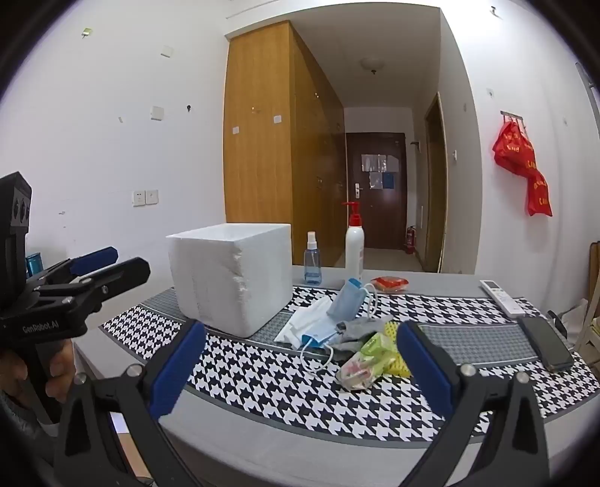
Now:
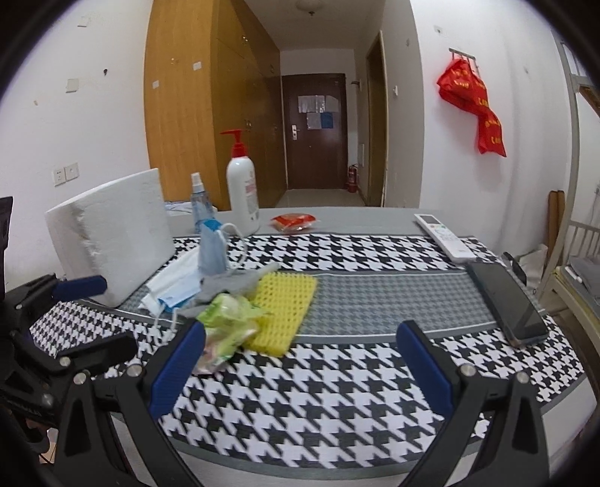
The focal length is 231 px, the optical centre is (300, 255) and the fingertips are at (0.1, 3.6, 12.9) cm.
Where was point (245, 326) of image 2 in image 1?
[391, 355]
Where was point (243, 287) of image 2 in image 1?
[381, 330]
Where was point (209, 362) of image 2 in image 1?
[367, 379]
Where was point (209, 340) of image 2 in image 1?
[368, 364]
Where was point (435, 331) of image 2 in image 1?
[500, 362]
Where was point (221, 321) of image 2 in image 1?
[379, 351]
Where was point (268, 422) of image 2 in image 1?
[410, 416]
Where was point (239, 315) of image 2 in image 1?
[390, 347]
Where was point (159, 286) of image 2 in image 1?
[301, 324]
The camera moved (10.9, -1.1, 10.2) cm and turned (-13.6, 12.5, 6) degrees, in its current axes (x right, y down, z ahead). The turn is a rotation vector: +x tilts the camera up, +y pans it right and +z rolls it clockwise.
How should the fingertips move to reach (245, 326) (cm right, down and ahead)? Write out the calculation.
In image 1: (391, 355)
Lens distortion: too large to triangulate
Estimated depth ≈ 18.6 cm
Right of the camera ≈ -4.6 cm
Down from the camera ≈ 6.1 cm
From the fingertips = (right, down, depth) − fingertips = (-4.6, 6.1, 18.6) − (0.1, 3.6, 12.9) = (-4.7, 2.5, 5.7) cm
Is that point where the fingertips would close? no
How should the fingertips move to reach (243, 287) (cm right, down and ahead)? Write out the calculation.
In image 1: (381, 330)
Lens distortion: too large to triangulate
Estimated depth ≈ 22.5 cm
Right of the camera ≈ -5.7 cm
Down from the camera ≈ 3.3 cm
From the fingertips = (right, down, depth) − fingertips = (-5.7, 3.3, 22.5) − (0.1, 3.6, 12.9) = (-5.8, -0.3, 9.6) cm
Is that point where the fingertips would close? no
